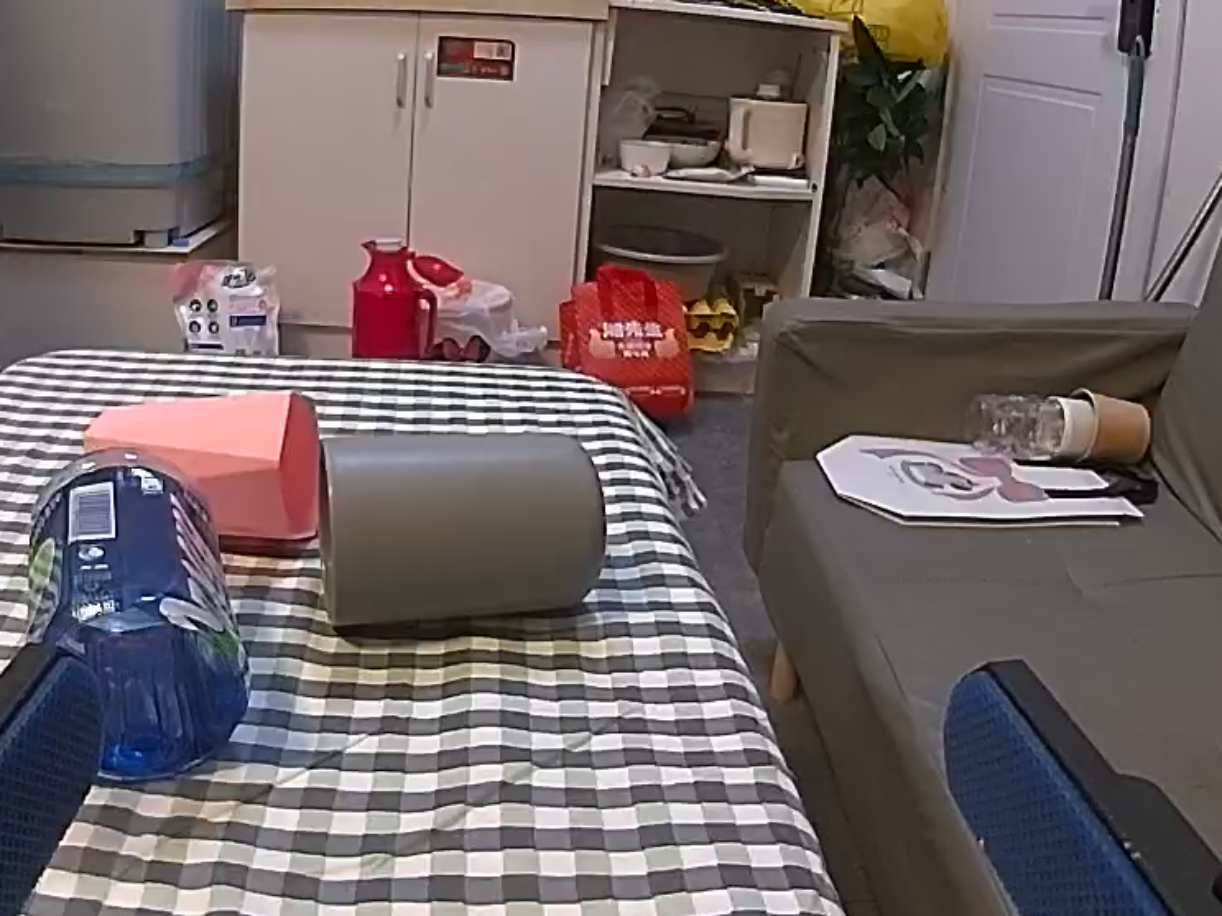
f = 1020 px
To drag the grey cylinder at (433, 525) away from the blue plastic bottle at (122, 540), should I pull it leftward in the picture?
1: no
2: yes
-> 1
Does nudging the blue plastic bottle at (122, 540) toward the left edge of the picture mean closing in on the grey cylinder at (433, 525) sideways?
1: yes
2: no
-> 2
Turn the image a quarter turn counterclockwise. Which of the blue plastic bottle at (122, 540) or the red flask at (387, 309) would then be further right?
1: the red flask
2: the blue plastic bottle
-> 2
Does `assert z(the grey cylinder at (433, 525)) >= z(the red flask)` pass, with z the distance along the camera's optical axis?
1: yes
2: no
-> 2
